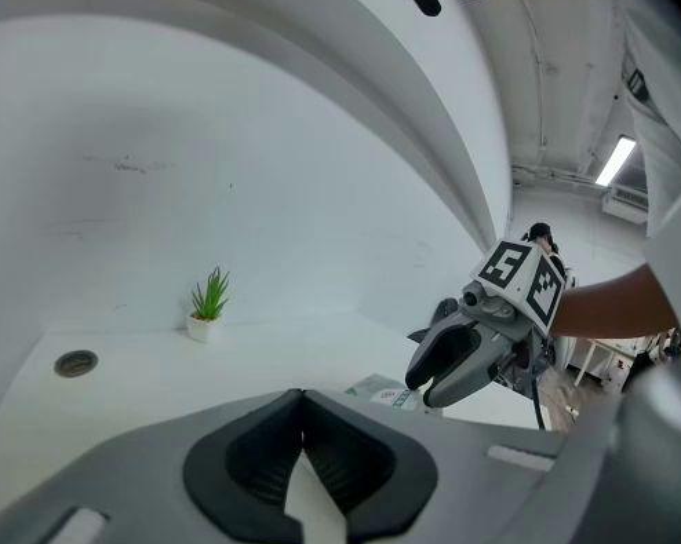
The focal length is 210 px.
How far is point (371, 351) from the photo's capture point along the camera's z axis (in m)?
0.45

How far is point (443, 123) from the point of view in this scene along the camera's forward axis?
66.0 centimetres

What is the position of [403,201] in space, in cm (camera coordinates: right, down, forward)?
(24.2, -26.7, 78.6)

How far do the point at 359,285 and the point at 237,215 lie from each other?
0.45 metres

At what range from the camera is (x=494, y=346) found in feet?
0.58

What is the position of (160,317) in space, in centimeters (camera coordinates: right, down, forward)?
(-32.5, 7.9, 28.8)

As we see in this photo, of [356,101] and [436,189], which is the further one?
[436,189]

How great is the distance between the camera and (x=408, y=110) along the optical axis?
0.64 metres

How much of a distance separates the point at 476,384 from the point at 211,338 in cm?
39.0

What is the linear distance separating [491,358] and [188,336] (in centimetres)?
44.0

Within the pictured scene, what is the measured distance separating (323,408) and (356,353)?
1.224 ft

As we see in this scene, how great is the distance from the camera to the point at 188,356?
0.846 feet

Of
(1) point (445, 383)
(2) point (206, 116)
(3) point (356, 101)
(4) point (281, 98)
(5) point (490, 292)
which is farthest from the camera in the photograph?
(3) point (356, 101)

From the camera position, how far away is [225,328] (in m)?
0.38

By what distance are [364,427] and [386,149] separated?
762mm

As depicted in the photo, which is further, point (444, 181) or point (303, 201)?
point (444, 181)

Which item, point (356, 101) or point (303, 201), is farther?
point (356, 101)

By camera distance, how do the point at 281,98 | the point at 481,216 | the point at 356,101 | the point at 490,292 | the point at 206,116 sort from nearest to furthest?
the point at 490,292 < the point at 206,116 < the point at 281,98 < the point at 356,101 < the point at 481,216

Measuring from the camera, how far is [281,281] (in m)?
0.47

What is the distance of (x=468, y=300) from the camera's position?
23.0 centimetres

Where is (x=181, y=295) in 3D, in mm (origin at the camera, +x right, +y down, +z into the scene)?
(-291, 39, 313)

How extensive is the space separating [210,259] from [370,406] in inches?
14.89

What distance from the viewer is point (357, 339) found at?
502 millimetres
